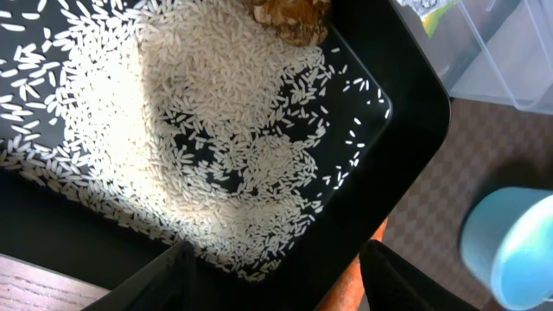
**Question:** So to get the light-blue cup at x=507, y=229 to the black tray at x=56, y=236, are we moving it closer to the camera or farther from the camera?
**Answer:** Closer.

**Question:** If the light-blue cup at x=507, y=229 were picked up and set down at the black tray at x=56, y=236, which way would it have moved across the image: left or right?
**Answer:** Left.

